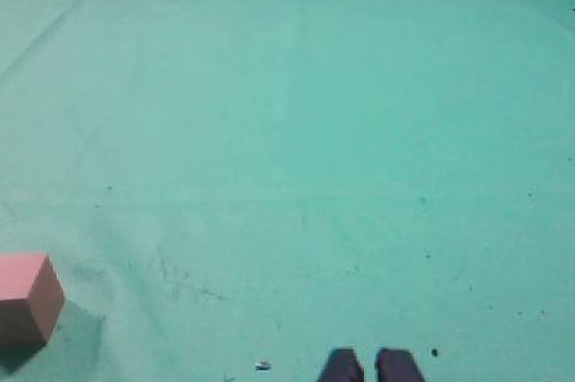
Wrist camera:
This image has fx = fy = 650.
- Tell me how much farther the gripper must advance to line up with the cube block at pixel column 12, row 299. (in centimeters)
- 14.1 cm
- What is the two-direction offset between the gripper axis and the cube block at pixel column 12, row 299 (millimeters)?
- left: 147 mm, down: 75 mm
